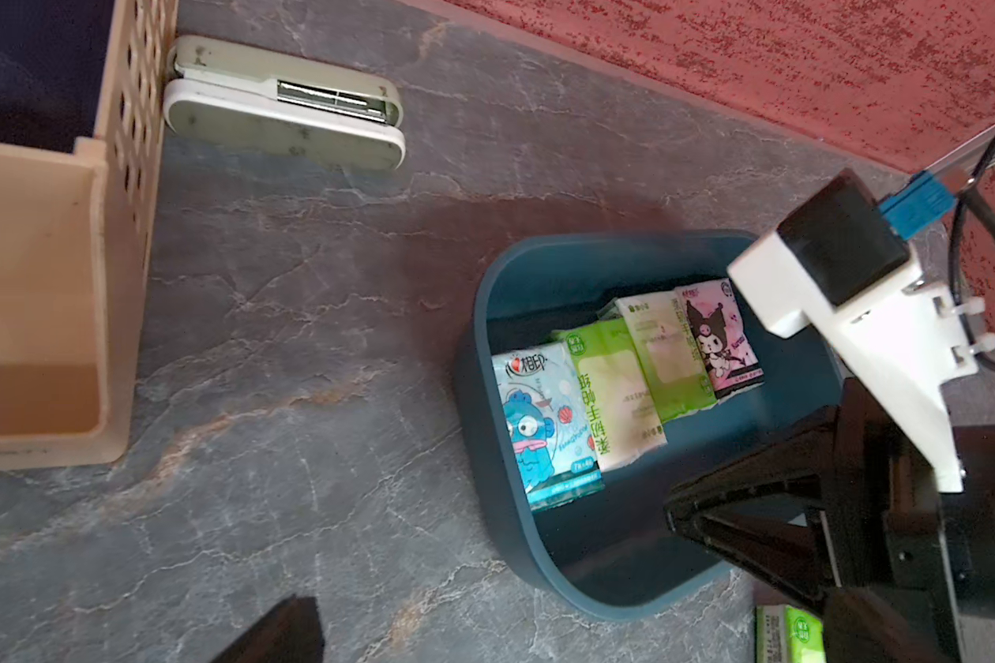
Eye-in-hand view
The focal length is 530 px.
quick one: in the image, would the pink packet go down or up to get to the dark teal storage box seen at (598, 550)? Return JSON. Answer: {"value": "down"}
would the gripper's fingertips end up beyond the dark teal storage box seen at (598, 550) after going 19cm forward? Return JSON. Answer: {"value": true}
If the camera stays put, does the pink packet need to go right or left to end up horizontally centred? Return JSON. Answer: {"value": "left"}
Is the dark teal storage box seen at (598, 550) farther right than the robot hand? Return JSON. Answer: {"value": true}
